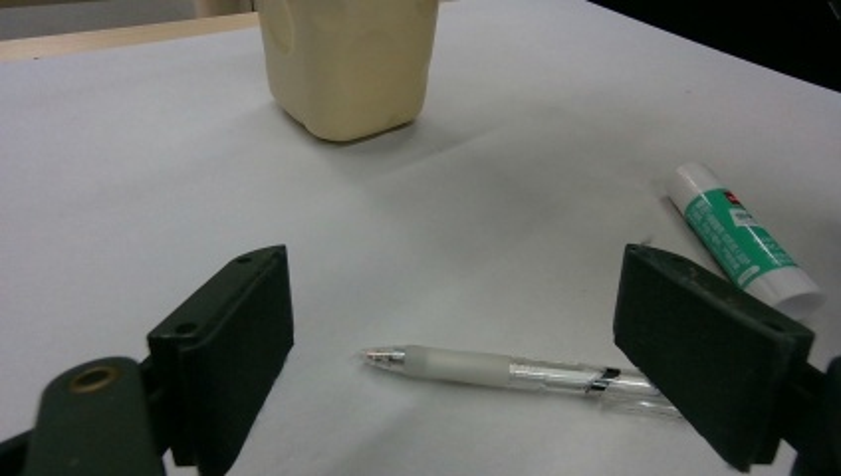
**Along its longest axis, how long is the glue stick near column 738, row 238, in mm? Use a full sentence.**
At its longest, the glue stick near column 738, row 238 measures roughly 96 mm.

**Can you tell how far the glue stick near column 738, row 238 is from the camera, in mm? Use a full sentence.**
The camera is separated from the glue stick near column 738, row 238 by 210 mm.

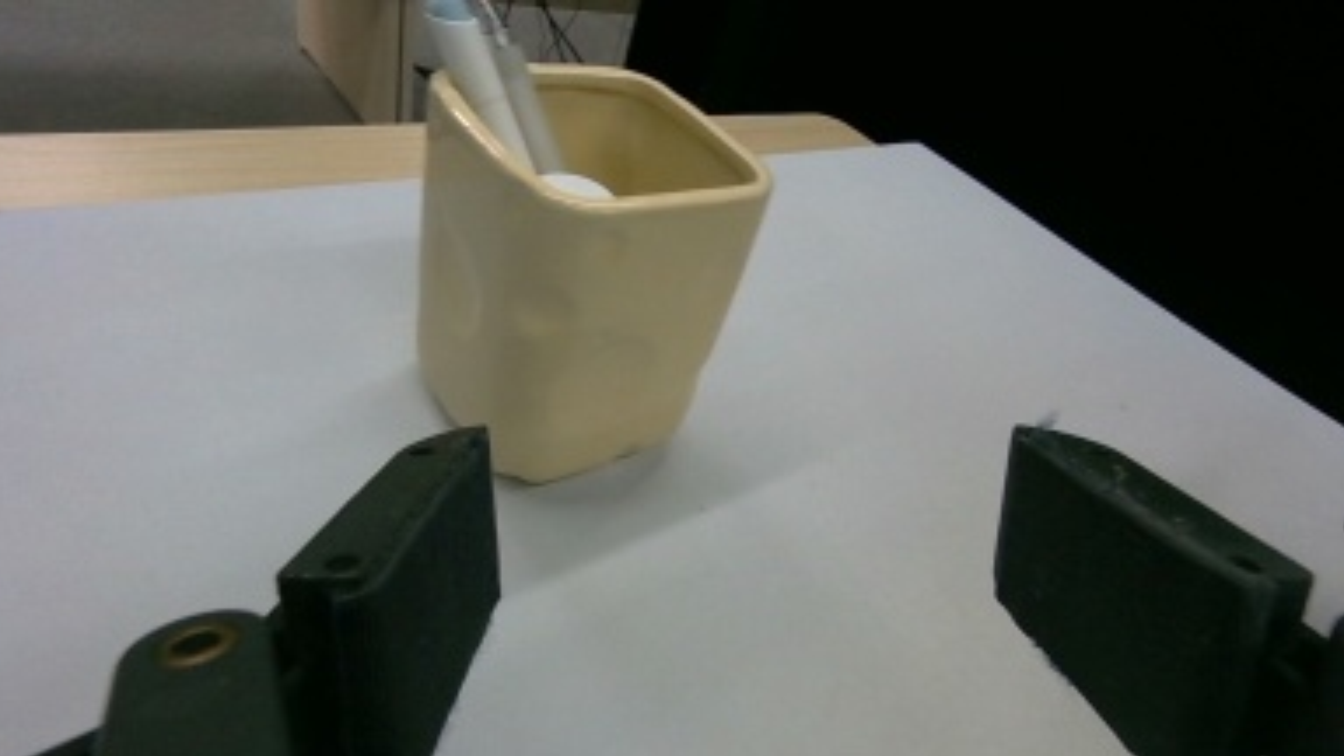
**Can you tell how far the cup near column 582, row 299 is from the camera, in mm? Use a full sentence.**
The camera is separated from the cup near column 582, row 299 by 201 mm.

